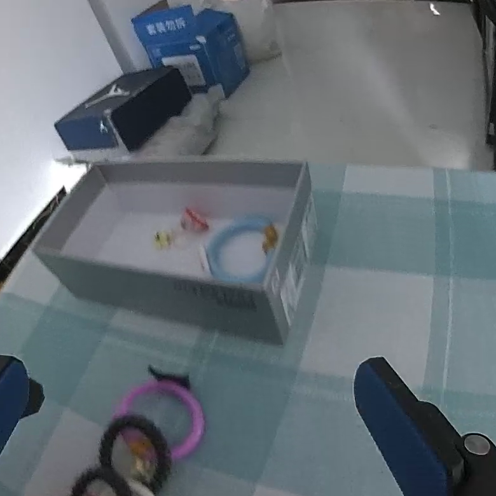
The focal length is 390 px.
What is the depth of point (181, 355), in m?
0.249
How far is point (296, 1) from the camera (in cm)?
203.0
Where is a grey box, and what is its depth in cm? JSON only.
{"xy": [95, 244], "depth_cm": 33.3}
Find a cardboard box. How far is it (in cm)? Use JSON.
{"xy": [201, 43], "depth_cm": 121.0}
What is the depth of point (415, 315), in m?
0.207
